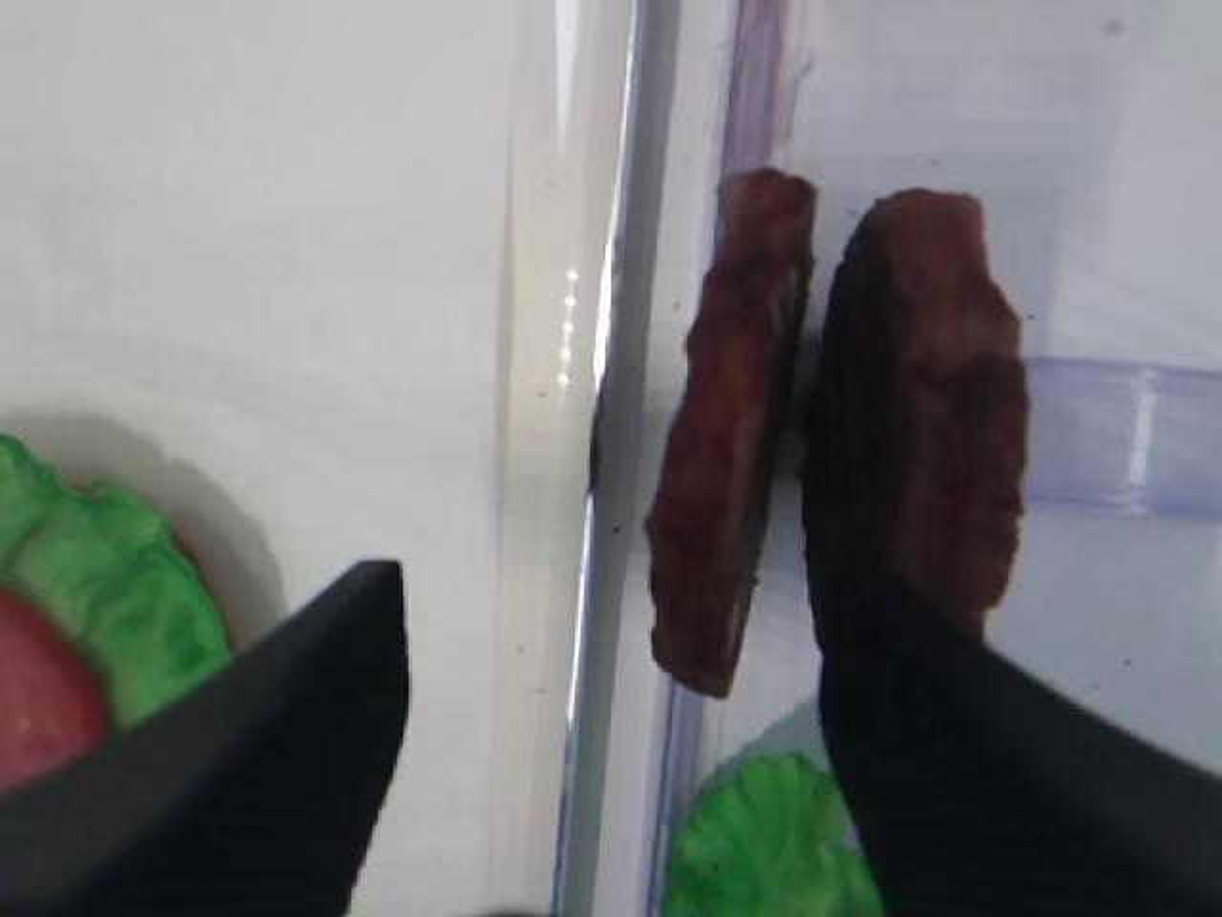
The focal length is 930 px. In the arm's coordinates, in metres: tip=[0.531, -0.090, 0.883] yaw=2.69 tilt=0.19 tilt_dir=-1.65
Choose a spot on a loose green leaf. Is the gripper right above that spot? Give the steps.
Loose green leaf: pixel (764, 841)
Where the gripper would land: (641, 452)
Gap right in the image ~ 0.030 m
Gap up in the image ~ -0.085 m
Image right, in the arm's axes = (cos(yaw), sin(yaw)) = (cos(2.69), sin(2.69)) = (-0.900, 0.436)
Image up, in the arm's axes = (-sin(yaw), cos(yaw)) = (-0.436, -0.900)
Move = gap right * image right + gap up * image up = 0.030 * (-0.900, 0.436) + (-0.085) * (-0.436, -0.900) = (0.010, 0.090) m
Goal = tip + move = (0.531, -0.090) + (0.010, 0.090) = (0.541, 0.000) m
Length of the move = sqrt(0.010**2 + 0.090**2) = 0.091 m
Lined up (within 0.02 m)? 0.091 >= 0.02, so no
